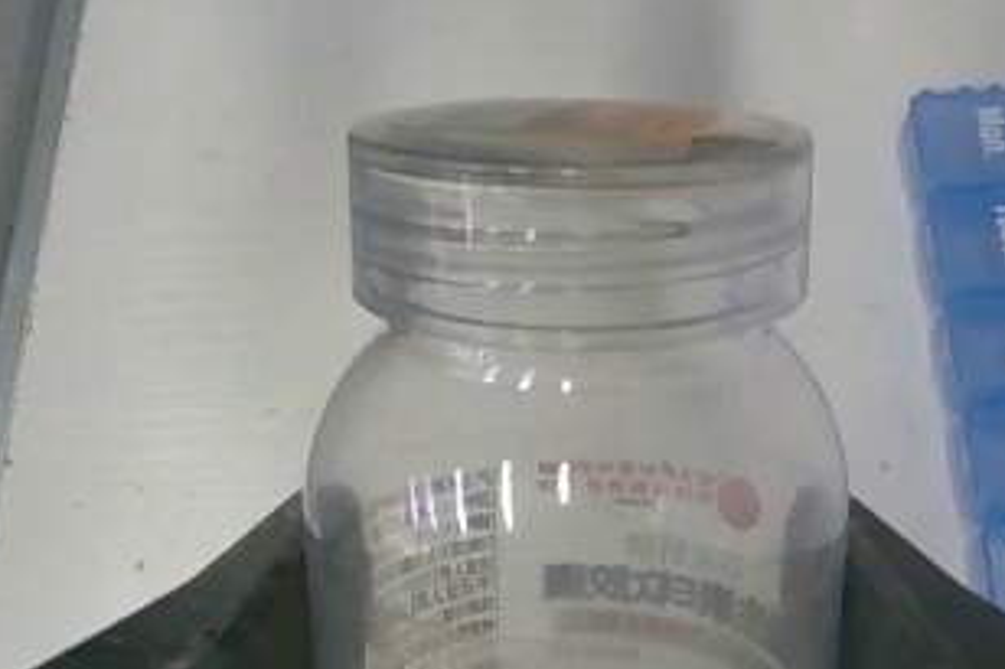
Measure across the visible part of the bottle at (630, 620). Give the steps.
Actual size: about 4.7 cm
Endpoints: (314, 620), (836, 620)
Size in the image = 836 - 314 = 522 px
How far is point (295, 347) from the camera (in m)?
0.338
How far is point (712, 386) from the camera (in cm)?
9.9
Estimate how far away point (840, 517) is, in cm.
11.9
